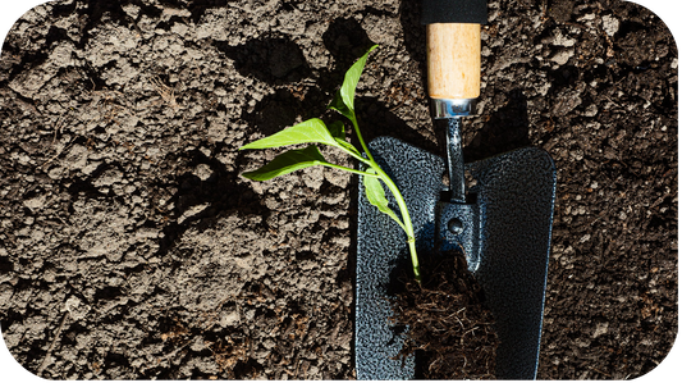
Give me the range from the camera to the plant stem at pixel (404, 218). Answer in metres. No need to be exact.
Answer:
About 0.22 m.
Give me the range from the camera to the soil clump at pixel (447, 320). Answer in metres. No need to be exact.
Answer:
About 0.22 m.
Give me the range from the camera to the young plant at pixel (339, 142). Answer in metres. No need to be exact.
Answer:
About 0.21 m.
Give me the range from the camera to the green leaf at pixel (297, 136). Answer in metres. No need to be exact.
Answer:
About 0.20 m.
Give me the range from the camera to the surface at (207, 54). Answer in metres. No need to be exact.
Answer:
About 0.24 m.
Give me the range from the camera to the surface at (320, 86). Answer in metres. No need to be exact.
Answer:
About 0.24 m.
